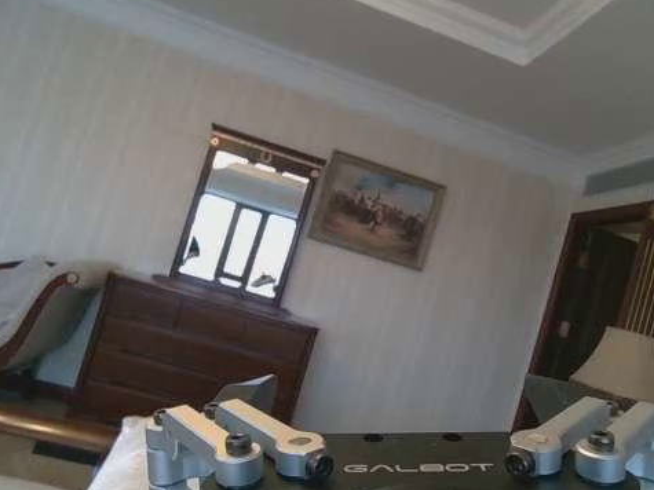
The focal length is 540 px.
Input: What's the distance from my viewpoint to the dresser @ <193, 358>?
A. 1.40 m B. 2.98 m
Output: B
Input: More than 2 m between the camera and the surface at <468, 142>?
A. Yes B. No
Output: A
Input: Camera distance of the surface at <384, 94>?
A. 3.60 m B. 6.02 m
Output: A
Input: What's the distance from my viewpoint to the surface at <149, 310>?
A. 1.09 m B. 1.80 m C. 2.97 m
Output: C
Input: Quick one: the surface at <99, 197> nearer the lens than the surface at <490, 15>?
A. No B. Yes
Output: A
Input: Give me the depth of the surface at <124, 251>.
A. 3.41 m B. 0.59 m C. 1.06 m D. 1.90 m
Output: A
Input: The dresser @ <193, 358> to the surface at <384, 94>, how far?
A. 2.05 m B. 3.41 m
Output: A
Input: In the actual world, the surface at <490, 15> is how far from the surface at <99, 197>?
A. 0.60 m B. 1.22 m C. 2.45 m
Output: C
